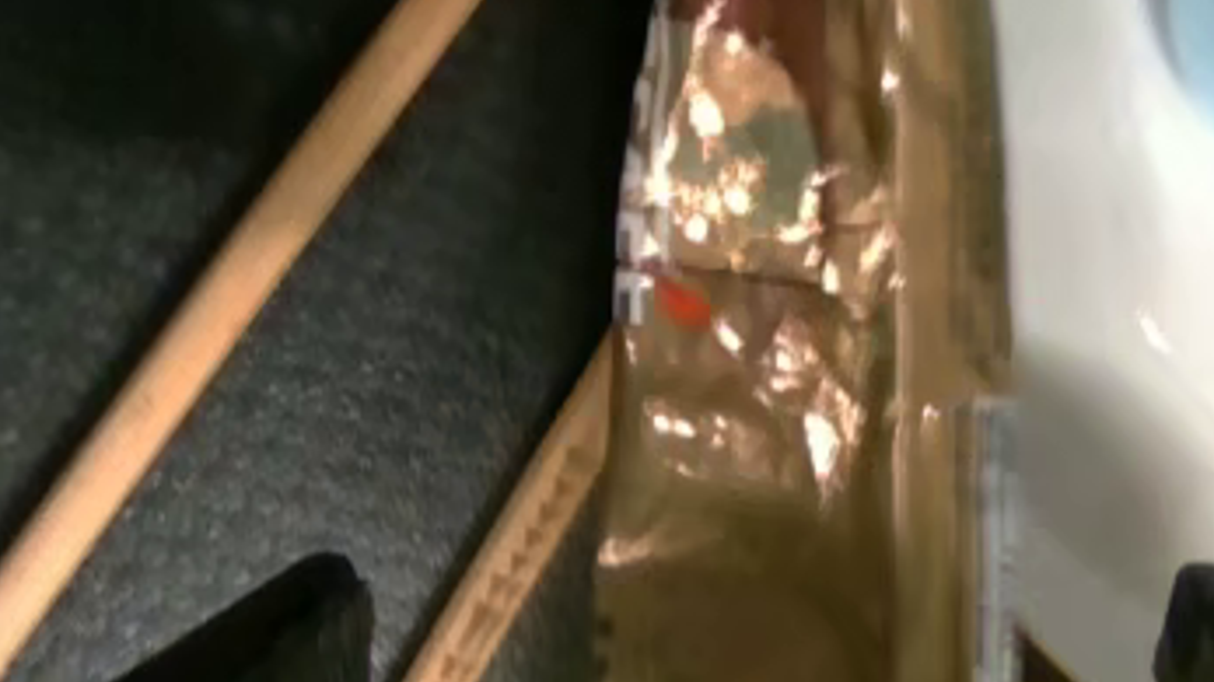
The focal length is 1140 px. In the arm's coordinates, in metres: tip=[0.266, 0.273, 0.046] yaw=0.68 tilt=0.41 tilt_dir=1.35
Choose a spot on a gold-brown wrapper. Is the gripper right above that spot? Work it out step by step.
Gold-brown wrapper: pixel (802, 561)
Spot straight below the gripper: (699, 532)
Error right in the picture: about 0.009 m
Error up in the picture: about -0.001 m
Picture right, in the arm's axes = (cos(yaw), sin(yaw)) = (cos(0.68), sin(0.68)) = (0.778, 0.629)
Picture up, in the arm's axes = (-sin(yaw), cos(yaw)) = (-0.629, 0.778)
Move = error right * picture right + error up * picture up = 0.009 * (0.778, 0.629) + (-0.001) * (-0.629, 0.778) = (0.008, 0.005) m
Goal = tip + move = (0.266, 0.273) + (0.008, 0.005) = (0.274, 0.278) m
Distance to move = sqrt(0.008^2 + 0.005^2) = 0.009 m
Lined up (within 0.02 m)? 0.009 < 0.02, so yes
